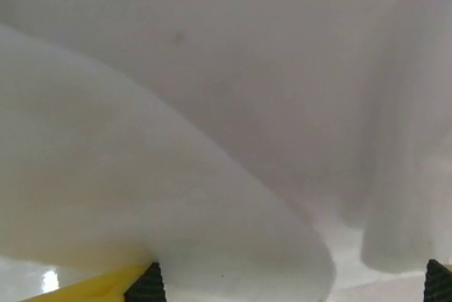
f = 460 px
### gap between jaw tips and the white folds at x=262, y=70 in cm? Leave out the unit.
4.7

